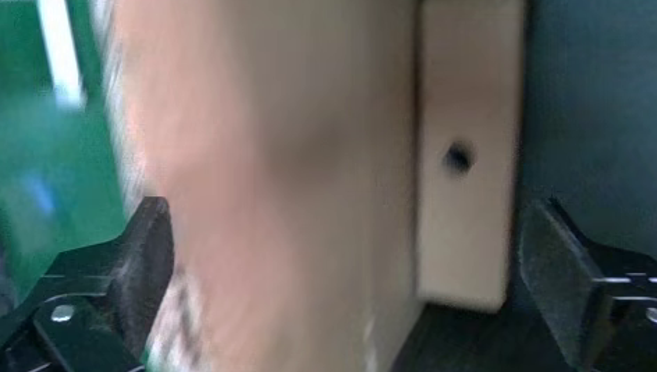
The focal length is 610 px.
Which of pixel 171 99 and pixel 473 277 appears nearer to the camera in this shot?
pixel 171 99

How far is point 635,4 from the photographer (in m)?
0.295

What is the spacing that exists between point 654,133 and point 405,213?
0.456 ft

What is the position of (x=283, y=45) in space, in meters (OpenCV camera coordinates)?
(-0.016, -0.050, 0.215)

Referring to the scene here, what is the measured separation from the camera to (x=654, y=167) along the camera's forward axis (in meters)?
0.321

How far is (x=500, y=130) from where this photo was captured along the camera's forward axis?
34.0 cm

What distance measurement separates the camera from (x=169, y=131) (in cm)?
17.2

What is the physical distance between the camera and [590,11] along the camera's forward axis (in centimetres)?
30.4

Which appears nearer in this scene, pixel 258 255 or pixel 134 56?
pixel 134 56

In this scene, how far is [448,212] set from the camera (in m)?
0.377

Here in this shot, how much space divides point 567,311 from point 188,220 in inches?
4.34

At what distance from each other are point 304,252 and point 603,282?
147 mm

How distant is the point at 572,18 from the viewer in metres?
0.309

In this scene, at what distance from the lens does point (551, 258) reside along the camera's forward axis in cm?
15.0

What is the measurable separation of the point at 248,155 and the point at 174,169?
1.45 inches

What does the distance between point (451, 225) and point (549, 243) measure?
0.229 meters

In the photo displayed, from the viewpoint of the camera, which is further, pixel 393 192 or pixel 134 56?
pixel 393 192

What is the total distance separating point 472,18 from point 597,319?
0.741 feet

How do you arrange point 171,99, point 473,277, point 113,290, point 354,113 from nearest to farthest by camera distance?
point 113,290 < point 171,99 < point 354,113 < point 473,277

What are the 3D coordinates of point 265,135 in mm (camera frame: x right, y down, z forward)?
(-23, -18, 216)

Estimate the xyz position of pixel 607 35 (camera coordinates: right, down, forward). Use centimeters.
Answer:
(13.9, -7.5, 30.5)

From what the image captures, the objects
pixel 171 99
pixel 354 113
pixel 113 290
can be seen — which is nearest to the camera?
pixel 113 290

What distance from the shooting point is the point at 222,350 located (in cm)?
21.3
